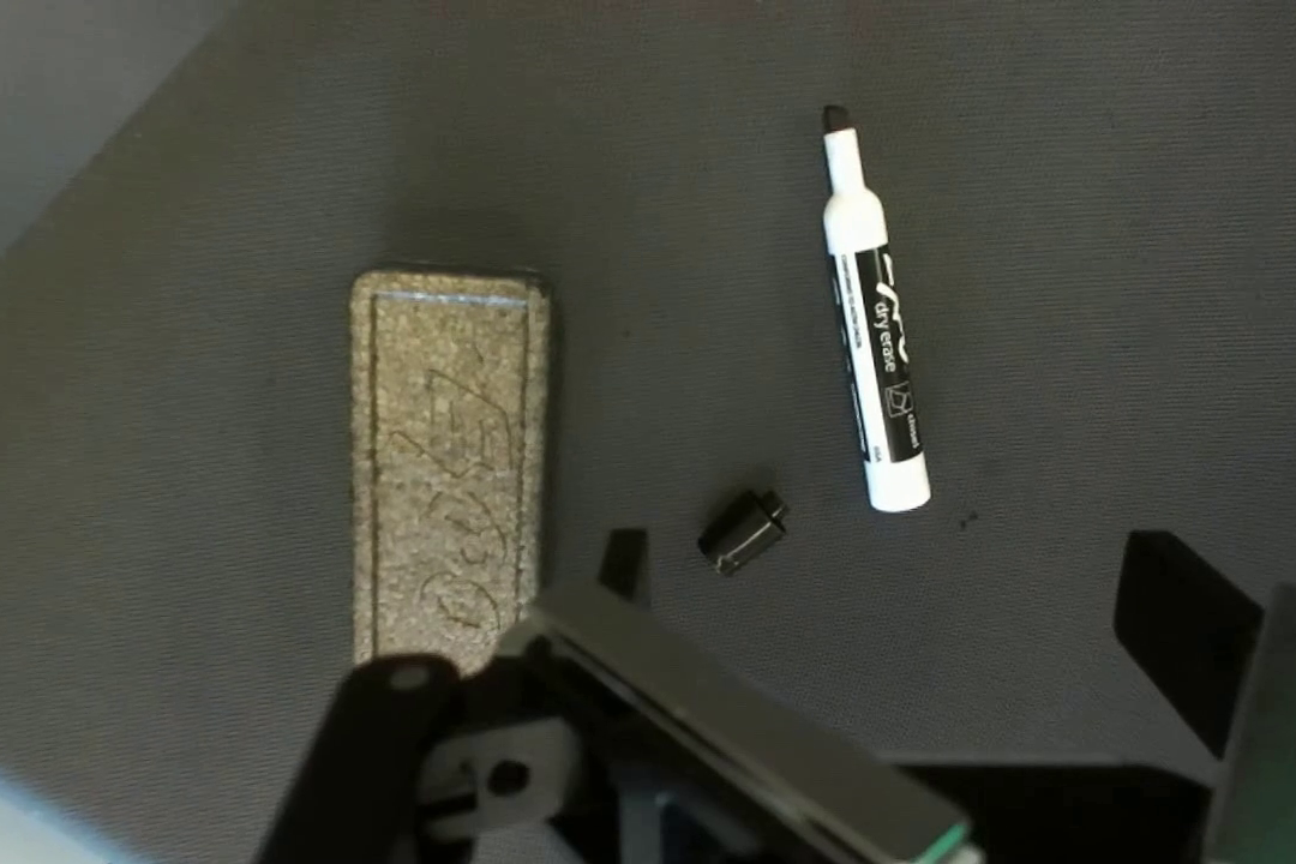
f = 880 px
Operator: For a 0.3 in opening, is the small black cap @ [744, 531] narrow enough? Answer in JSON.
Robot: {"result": false}
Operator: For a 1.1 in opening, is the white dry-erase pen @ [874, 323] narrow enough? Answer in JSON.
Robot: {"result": true}
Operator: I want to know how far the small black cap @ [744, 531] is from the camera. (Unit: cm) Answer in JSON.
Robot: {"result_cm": 26.9}
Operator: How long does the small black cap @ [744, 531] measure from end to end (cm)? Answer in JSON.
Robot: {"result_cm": 3.0}
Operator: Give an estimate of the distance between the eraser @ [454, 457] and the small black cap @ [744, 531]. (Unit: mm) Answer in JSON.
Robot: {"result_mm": 88}
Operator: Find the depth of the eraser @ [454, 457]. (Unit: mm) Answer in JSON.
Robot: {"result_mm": 241}
